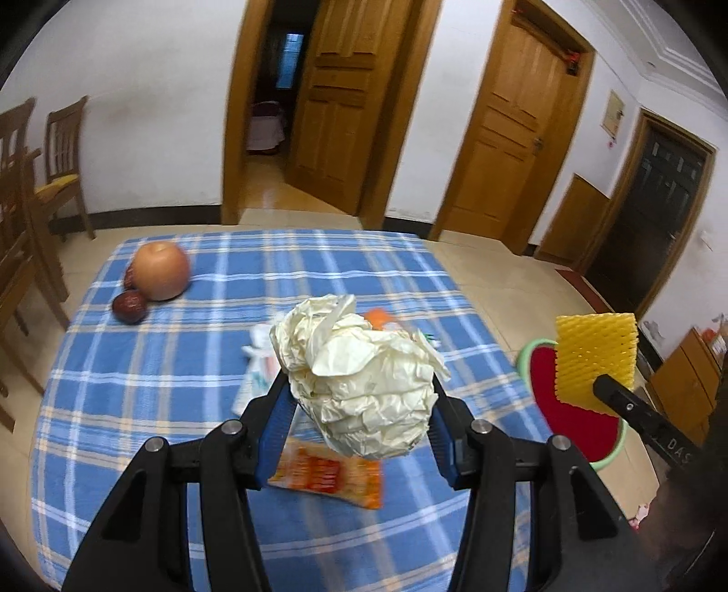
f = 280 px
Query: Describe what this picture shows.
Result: A black gripper holds a crumpled whitish paper ball above a table with a blue plaid cloth, in a room with wooden doors and chairs.
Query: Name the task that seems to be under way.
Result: Picking up crumpled paper
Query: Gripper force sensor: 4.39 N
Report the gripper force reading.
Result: 4.39 N
Query: Depth-wise, which is further back, the crumpled paper ball seen at (x=360, y=378) or the point at (x=446, y=231)?
Result: The point at (x=446, y=231)
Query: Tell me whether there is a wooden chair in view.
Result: Yes, there is a wooden chair on the left.
